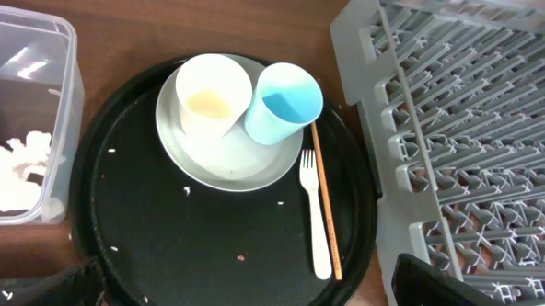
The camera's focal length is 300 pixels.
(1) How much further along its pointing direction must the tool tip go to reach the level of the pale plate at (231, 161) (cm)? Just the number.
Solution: 26.6
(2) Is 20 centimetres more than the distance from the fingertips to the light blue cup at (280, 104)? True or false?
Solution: False.
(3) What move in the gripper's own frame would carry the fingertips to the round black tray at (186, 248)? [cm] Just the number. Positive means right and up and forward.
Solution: [-7.0, -15.3, 18.3]
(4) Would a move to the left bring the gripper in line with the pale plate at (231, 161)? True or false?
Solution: True.
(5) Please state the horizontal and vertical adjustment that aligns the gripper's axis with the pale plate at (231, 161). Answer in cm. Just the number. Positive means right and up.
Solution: [-2.4, -8.6]
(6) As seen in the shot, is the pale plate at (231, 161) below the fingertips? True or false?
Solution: False.
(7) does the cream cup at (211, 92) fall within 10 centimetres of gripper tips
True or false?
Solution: False.
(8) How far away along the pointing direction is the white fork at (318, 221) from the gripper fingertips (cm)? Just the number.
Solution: 23.6
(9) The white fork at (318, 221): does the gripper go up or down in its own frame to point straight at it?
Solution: down
